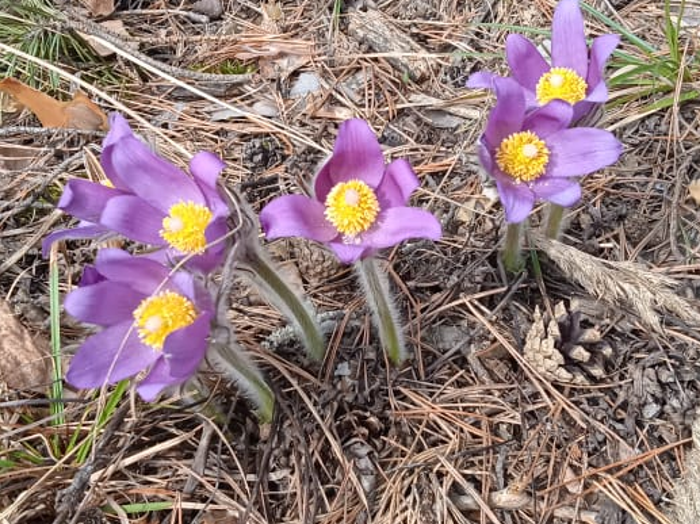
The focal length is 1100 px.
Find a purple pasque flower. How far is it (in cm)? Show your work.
Location: (150, 201)
Edge pixels: (71, 179), (228, 224)
Size in pixels = sqrt((228 - 71)^2 + (224 - 179)^2) = 163 px
Actual size: about 4.8 cm
Depth = focal length * actual size / size in pixels = 1100 * 4.8 / 163 = 32.4 cm
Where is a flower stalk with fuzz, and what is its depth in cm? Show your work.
Location: (358, 218)
Edge pixels: (340, 127), (400, 362)
Size in pixels = sqrt((400 - 340)^2 + (362 - 127)^2) = 243 px
Actual size: about 7.3 cm
Depth = focal length * actual size / size in pixels = 1100 * 7.3 / 243 = 33.0 cm
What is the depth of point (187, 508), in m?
0.35
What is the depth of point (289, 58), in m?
0.47
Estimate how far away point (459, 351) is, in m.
0.38
